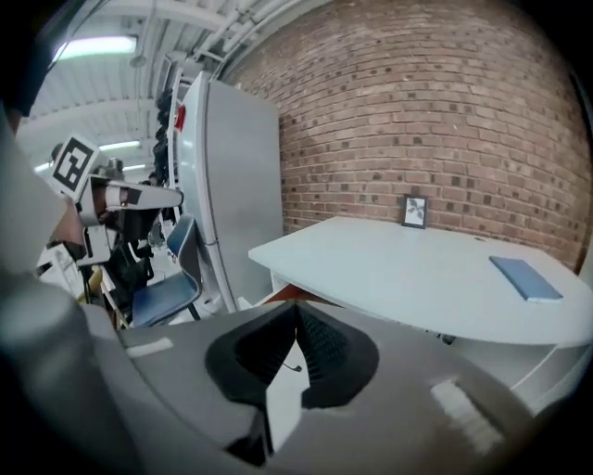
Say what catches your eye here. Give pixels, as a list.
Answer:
- brick wall (418, 121)

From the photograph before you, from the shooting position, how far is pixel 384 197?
0.612 meters

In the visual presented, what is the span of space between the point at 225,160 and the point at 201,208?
0.252m

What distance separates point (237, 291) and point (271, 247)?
55.0cm

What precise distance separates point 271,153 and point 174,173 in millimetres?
704

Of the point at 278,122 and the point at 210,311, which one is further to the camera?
the point at 210,311

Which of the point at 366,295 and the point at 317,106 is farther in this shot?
the point at 317,106

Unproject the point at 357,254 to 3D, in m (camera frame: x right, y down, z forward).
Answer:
(0.156, 0.056, 0.334)

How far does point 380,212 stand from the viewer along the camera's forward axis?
0.642 metres

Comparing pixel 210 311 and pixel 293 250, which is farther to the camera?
pixel 210 311

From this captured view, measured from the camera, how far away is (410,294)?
180 millimetres

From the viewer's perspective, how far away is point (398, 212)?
58.4 cm

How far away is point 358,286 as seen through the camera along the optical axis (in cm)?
22.2

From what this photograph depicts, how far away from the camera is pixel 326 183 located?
30.84 inches

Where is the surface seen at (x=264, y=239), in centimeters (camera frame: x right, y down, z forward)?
(-19.6, 4.9, 88.8)

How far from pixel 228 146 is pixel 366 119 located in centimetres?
69.4

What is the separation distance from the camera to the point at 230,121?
55.3cm

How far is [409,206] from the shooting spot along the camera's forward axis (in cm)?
52.6
